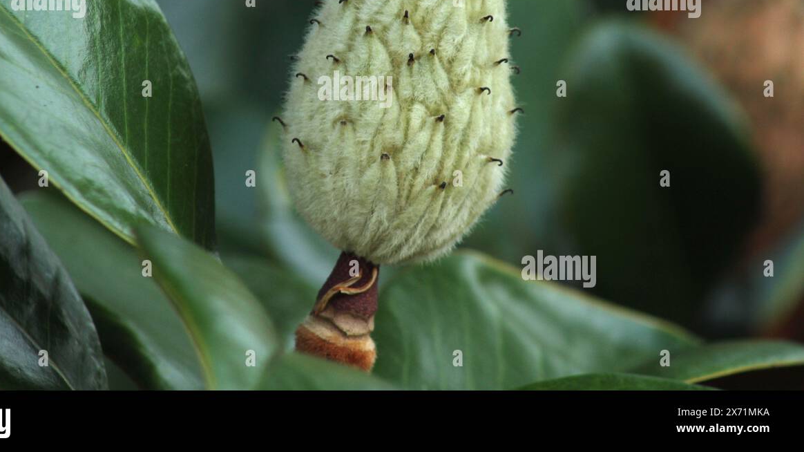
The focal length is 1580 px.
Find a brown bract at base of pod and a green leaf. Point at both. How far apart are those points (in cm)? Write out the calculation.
Brown bract at base of pod: at (343, 315), depth ≈ 34.0 cm
Green leaf: at (503, 330), depth ≈ 41.9 cm
Difference across the image ≈ 4.4 cm
Depth difference = 41.9 - 34.0 = 7.9 cm
Total distance = sqrt(difference across the image^2 + depth difference^2) = sqrt(4.4^2 + 7.9^2) = 9.0 cm
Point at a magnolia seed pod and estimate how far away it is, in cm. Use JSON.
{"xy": [399, 116], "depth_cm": 32.8}
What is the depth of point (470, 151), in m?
0.334
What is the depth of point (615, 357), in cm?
42.5
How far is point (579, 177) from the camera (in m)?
0.509
